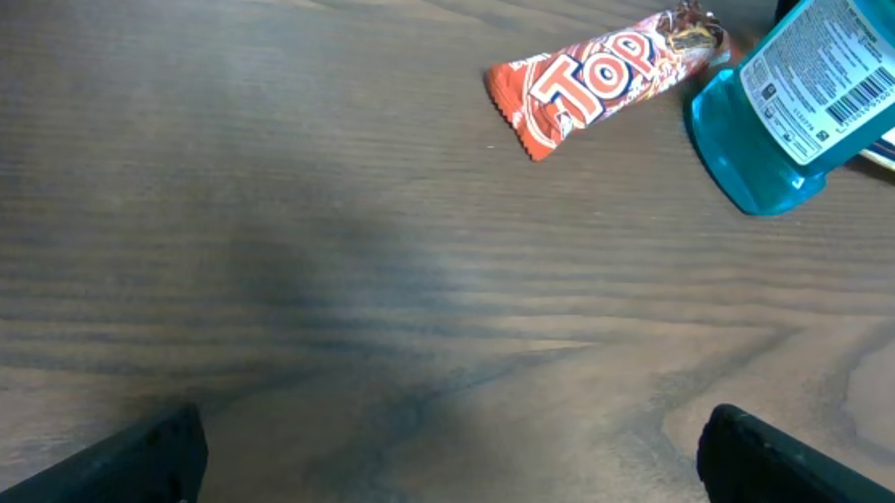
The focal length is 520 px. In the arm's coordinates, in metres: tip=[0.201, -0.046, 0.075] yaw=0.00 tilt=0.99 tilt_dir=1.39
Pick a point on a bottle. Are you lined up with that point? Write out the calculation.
Bottle: at (854, 61)
Spot straight below the gripper: (374, 478)
Offset right in the image: about 0.168 m
Offset up in the image: about 0.149 m
Image right, in the arm's axes = (cos(yaw), sin(yaw)) = (cos(0.00), sin(0.00)) = (1.000, 0.000)
Image up, in the arm's axes = (-sin(yaw), cos(yaw)) = (0.000, 1.000)
Move = offset right * image right + offset up * image up = 0.168 * (1.000, 0.000) + 0.149 * (0.000, 1.000) = (0.168, 0.149) m
Target = tip + move = (0.201, -0.046) + (0.168, 0.149) = (0.369, 0.103) m
Distance to move = sqrt(0.168^2 + 0.149^2) = 0.225 m
Lined up (within 0.02 m)? 0.225 >= 0.02, so no
